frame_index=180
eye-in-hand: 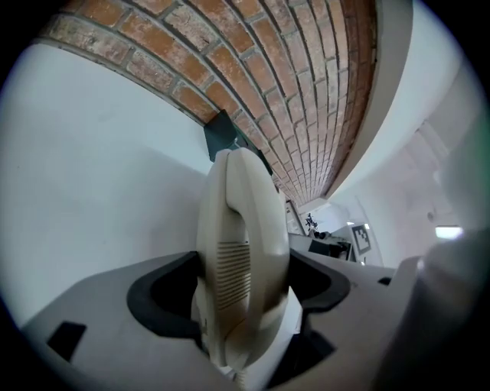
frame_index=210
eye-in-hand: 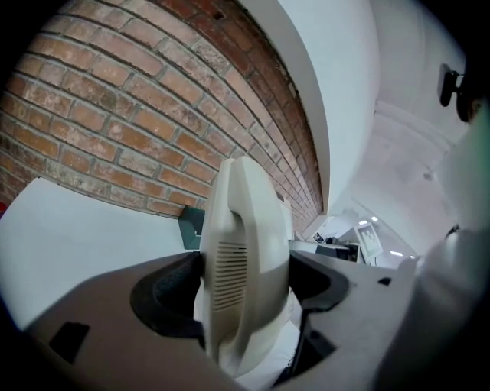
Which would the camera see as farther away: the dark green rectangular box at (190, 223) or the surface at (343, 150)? I think the surface at (343, 150).
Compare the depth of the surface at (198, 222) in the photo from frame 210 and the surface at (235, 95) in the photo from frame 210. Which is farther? The surface at (198, 222) in the photo from frame 210 is further.
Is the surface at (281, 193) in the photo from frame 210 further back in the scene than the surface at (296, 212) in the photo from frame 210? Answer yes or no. no
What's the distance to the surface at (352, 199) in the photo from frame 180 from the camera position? Maybe 2.347m.
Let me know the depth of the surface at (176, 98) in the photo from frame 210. It's roughly 0.216m from the lens.
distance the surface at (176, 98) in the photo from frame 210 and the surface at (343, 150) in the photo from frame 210 Estimated: 0.975m.
